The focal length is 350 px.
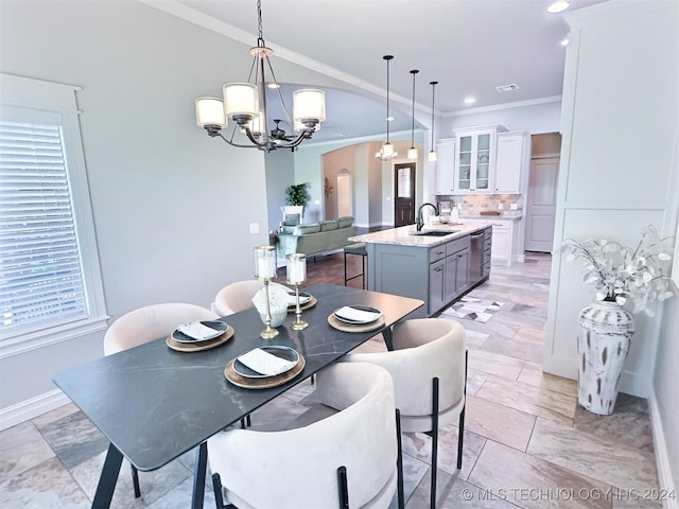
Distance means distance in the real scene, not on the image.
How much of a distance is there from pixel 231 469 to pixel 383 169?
493 inches

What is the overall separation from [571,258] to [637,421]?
3.50 feet

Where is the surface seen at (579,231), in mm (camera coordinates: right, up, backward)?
(1735, 165, -2541)

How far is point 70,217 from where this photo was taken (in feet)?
7.84

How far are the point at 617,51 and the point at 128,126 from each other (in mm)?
3405

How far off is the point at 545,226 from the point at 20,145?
27.6ft

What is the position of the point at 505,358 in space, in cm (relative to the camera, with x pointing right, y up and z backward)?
(143, -90, -304)

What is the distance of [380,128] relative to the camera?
356 inches

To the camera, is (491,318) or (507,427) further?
(491,318)

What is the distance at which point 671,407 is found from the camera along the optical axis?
1.73 m

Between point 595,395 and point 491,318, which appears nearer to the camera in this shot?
point 595,395

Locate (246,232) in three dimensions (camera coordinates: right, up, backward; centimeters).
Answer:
(-94, 22, -358)

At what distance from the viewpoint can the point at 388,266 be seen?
388 cm

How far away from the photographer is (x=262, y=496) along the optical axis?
106 cm

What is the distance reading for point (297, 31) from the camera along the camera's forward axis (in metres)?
3.29

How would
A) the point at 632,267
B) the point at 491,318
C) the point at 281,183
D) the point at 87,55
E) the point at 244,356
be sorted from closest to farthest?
the point at 244,356
the point at 632,267
the point at 87,55
the point at 491,318
the point at 281,183

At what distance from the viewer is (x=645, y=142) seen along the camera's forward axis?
2254 mm

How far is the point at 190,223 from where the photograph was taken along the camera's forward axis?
10.1 ft

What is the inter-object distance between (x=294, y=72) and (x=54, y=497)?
13.0 ft

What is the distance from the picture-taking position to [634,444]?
1985mm

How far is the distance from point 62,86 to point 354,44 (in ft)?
8.53

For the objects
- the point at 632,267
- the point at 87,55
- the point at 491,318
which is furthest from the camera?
the point at 491,318

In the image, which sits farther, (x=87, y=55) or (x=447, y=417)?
(x=87, y=55)
